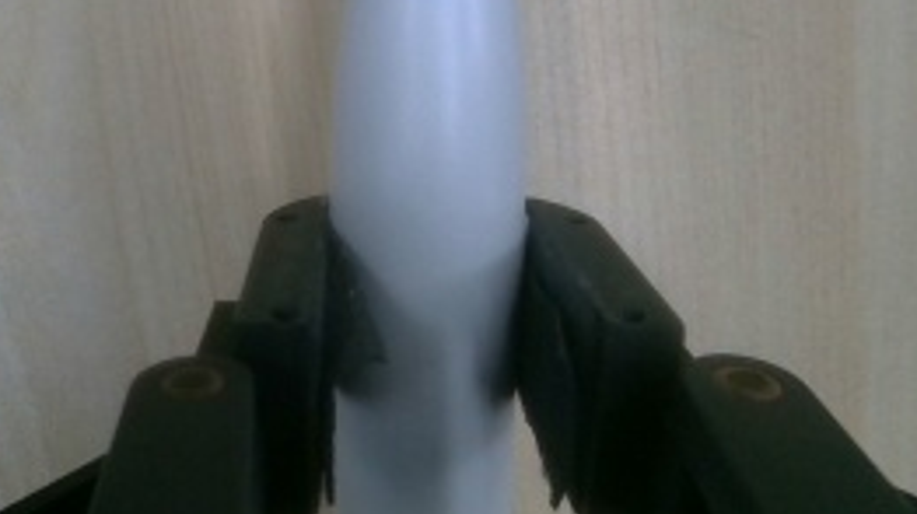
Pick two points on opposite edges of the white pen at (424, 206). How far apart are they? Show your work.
Real size ≈ 2.2 cm
Opposite edges: (330, 206), (523, 206)
Apparent size = 523 - 330 = 193 px
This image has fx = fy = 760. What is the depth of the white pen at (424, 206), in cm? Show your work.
Depth = focal length × real size / apparent size = 760 × 2.2 / 193 = 8.7 cm
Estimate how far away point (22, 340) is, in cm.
12.1
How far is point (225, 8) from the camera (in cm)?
11.1
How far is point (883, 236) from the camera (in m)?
0.13
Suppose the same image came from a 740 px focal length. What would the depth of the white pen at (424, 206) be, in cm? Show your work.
Depth = focal length × real size / apparent size = 740 × 2.2 / 193 = 8.4 cm
